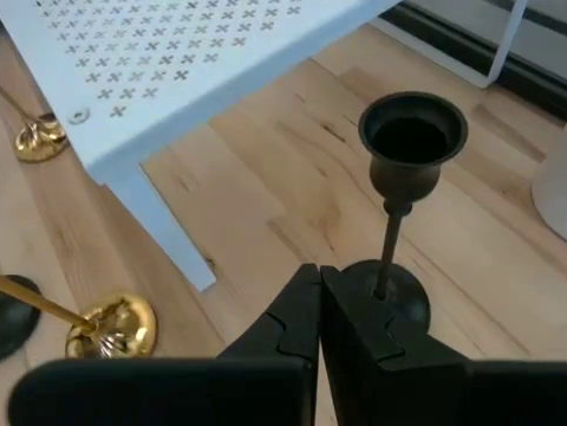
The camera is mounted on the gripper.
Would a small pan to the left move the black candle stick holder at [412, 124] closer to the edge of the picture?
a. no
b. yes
b.
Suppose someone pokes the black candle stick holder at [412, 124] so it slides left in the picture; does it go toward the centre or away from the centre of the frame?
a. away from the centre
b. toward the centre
b.
